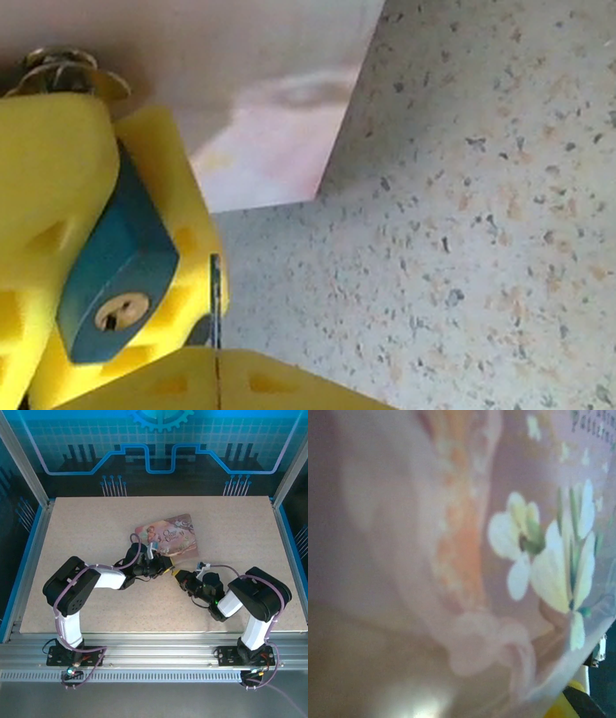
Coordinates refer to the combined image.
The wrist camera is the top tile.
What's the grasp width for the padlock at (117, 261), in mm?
roughly 13 mm

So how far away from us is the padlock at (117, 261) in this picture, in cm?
roughly 9.1 cm

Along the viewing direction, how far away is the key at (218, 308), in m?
roughly 0.116 m

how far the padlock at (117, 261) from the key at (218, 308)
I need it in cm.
roughly 3.1 cm

